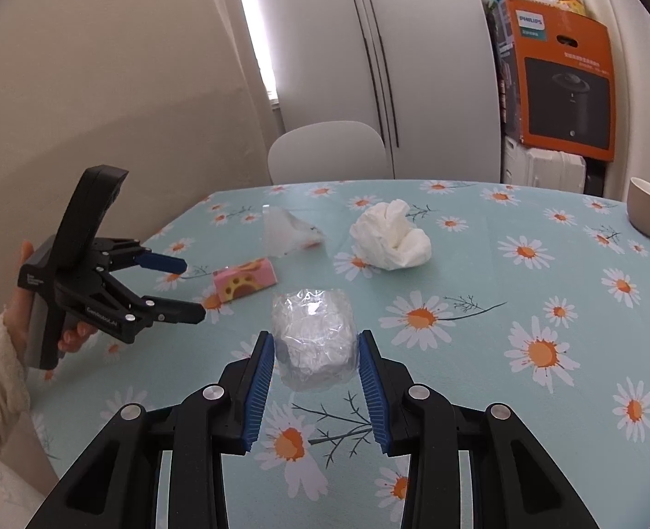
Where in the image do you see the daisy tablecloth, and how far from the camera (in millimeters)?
(523, 312), 191 millimeters

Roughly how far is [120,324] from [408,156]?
48.54 inches

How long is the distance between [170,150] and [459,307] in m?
0.64

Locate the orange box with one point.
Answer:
(565, 86)

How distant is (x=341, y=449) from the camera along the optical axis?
5.48 inches

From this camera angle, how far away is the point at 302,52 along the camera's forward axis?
1.00 m

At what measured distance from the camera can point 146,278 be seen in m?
0.35

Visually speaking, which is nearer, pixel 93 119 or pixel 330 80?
pixel 93 119

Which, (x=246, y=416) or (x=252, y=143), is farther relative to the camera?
(x=252, y=143)

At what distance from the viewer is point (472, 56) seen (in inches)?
30.79

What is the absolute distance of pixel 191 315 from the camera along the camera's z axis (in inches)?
8.04

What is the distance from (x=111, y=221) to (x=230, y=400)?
0.53 meters

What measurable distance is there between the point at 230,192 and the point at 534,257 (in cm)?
59.4

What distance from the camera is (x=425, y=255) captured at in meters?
0.24

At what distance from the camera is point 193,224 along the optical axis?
49.3 cm

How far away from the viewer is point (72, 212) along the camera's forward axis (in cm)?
13.5

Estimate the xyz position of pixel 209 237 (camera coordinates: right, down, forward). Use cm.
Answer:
(-18.4, -4.4, 42.4)

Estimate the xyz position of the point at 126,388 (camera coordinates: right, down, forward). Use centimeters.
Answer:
(-18.0, 11.3, 19.3)

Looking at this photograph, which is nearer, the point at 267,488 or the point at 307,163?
the point at 267,488
